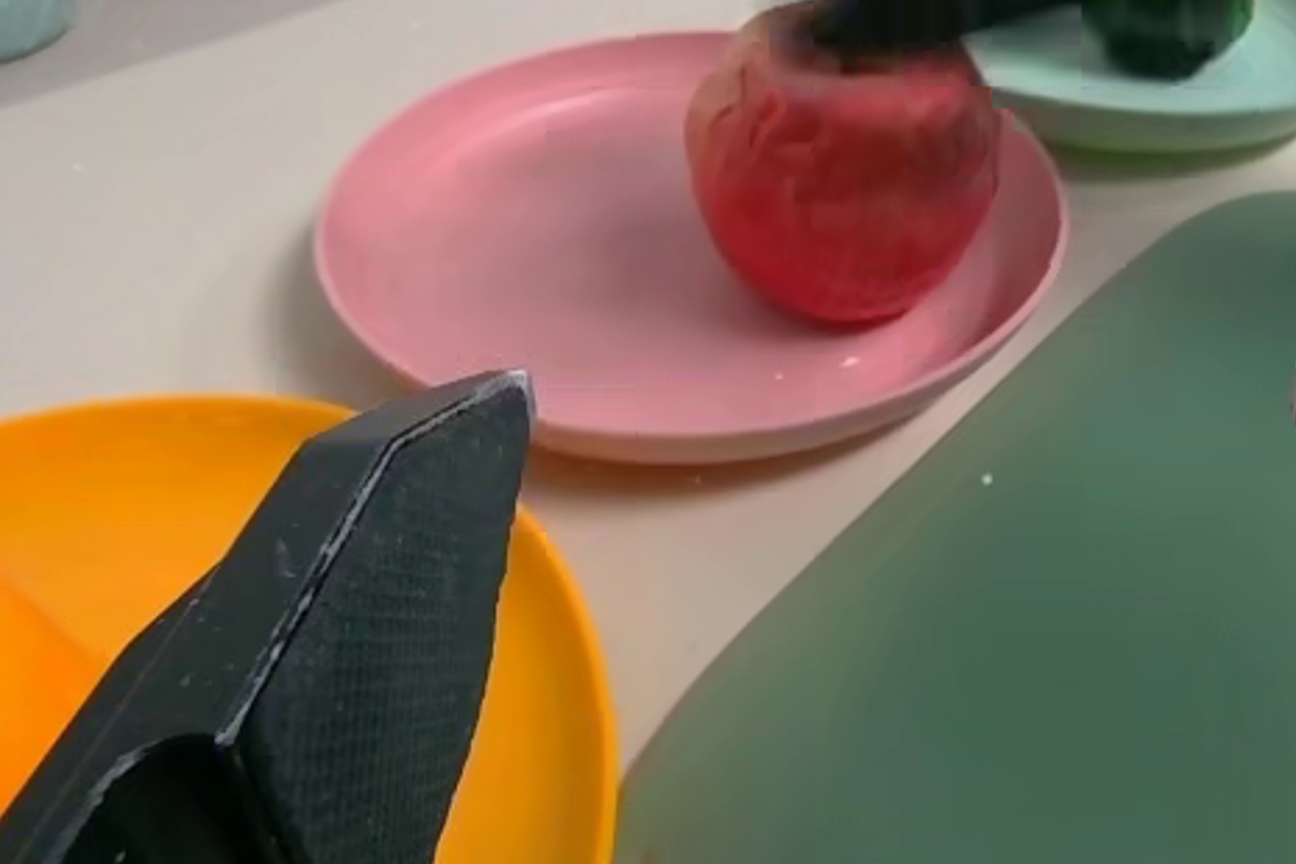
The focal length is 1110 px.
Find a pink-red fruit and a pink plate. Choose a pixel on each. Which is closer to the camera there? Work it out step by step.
Pink-red fruit: pixel (843, 171), depth ≈ 23.6 cm
Pink plate: pixel (505, 241), depth ≈ 30.2 cm
Compare the depths: 23.6 < 30.2
Answer: pink-red fruit
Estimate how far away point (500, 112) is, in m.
0.34
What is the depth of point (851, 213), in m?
0.24
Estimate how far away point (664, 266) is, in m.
0.29
